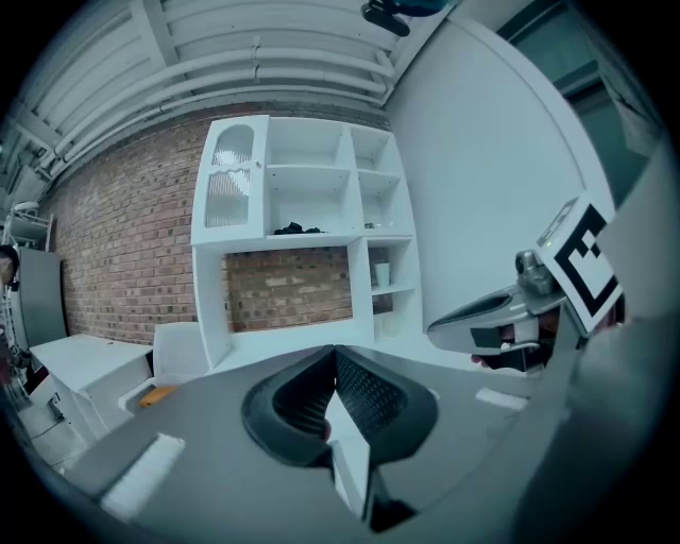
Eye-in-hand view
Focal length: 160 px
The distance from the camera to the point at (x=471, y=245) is 738 millimetres.
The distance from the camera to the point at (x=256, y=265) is 872 millimetres.
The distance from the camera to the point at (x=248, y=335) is 763 millimetres.
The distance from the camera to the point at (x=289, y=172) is 666 millimetres.
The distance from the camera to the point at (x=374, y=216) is 996 millimetres.
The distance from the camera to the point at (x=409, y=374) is 66 millimetres.
